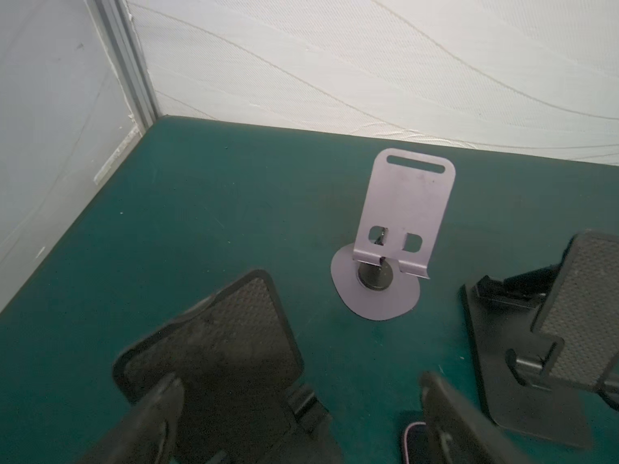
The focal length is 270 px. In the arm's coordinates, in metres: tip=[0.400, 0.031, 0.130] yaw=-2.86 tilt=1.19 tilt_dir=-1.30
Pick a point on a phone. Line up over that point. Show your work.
Phone: pixel (417, 459)
Going straight down, the gripper lands at: (293, 430)
Gap right in the picture ≈ 0.084 m
Gap up in the picture ≈ -0.010 m
Picture right, in the arm's axes = (cos(yaw), sin(yaw)) = (cos(-2.86), sin(-2.86)) = (-0.961, -0.278)
Picture up, in the arm's axes = (-sin(yaw), cos(yaw)) = (0.278, -0.961)
Move = gap right × picture right + gap up × picture up = 0.084 × (-0.961, -0.278) + (-0.010) × (0.278, -0.961) = (-0.084, -0.014) m
Target = tip + move = (0.400, 0.031) + (-0.084, -0.014) = (0.316, 0.017) m
Distance to move = √((-0.084)² + (-0.014)²) = 0.085 m
Lined up before moving (within 0.02 m)? 0.085 ≥ 0.02, so no
